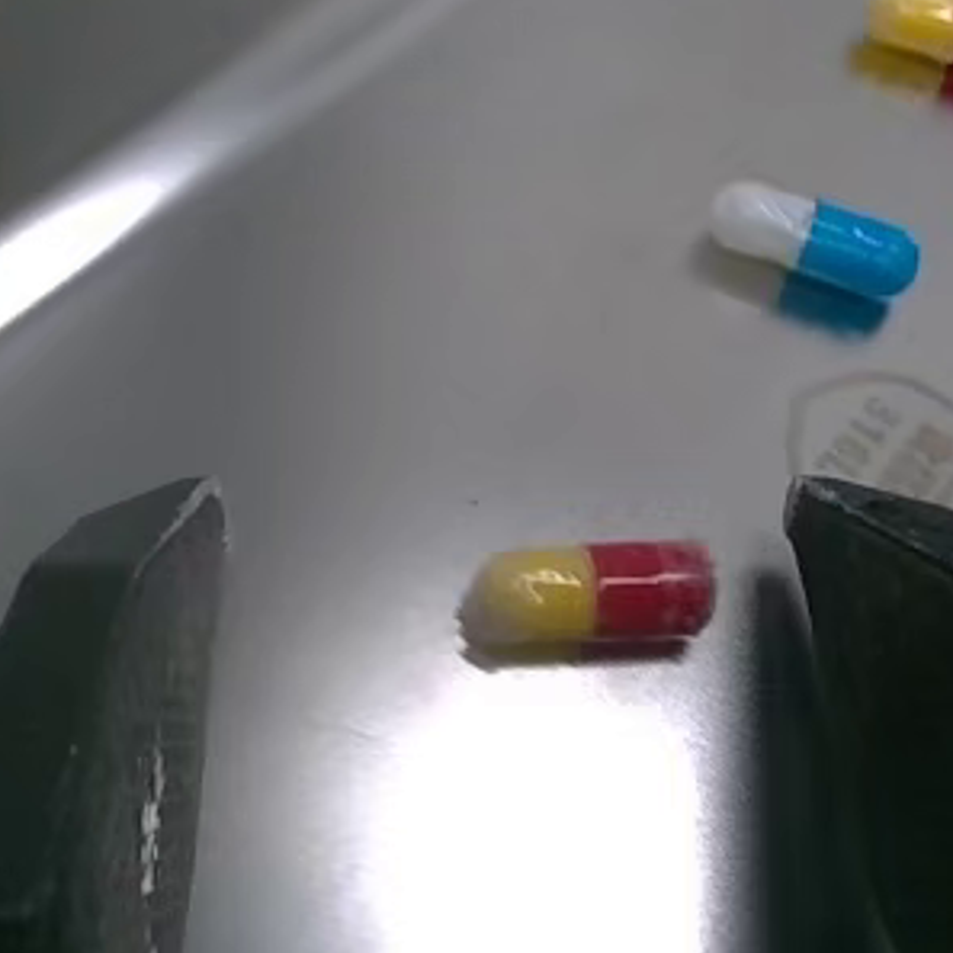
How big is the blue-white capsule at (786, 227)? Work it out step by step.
Real size ≈ 2.0 cm
Opposite edges: (714, 202), (917, 274)
Size in pixels = √((917 − 714)² + (274 − 202)²) = 215 px
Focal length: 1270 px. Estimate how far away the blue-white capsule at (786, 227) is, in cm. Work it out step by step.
Depth = focal length × real size / size in pixels = 1270 × 2.0 / 215 = 11.8 cm
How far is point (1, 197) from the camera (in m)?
0.12
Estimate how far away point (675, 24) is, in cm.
14.6
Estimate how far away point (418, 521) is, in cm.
10.9
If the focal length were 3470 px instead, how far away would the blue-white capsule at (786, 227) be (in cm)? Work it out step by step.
Depth = focal length × real size / size in pixels = 3470 × 2.0 / 215 = 32.3 cm
